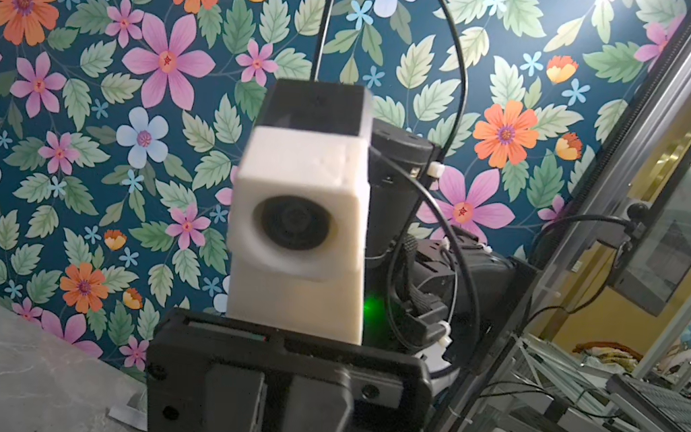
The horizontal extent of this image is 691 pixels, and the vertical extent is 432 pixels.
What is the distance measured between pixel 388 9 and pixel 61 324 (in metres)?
0.72

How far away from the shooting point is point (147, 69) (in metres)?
0.68

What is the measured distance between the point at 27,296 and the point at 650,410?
0.89m

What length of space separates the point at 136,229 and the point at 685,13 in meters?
0.83

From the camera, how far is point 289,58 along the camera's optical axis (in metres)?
0.70

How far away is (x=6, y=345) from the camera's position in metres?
0.56

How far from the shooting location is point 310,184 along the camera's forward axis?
0.12 meters

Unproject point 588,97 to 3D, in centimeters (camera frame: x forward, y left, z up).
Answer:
(75.7, -32.4, 15.0)

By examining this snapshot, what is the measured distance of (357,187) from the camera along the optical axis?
0.396 feet

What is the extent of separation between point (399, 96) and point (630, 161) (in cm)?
32.3

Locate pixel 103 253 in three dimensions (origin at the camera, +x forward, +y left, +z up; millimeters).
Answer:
(703, 415, -59)

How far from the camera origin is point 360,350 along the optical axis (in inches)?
6.79

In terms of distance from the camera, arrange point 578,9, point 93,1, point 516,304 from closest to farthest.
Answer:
point 516,304 → point 93,1 → point 578,9

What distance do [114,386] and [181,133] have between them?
0.39 metres

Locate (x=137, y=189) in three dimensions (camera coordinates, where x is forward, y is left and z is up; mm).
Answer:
(699, 346, 42)

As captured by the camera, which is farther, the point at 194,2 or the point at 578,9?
the point at 578,9

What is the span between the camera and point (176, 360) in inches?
5.92

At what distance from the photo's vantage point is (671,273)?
0.78m

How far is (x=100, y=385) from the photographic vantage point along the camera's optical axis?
1.977ft

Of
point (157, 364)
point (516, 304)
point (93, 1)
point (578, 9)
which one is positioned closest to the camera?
point (157, 364)

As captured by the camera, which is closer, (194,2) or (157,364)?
(157,364)

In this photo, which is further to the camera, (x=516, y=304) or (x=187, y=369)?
(x=516, y=304)

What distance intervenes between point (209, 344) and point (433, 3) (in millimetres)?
661
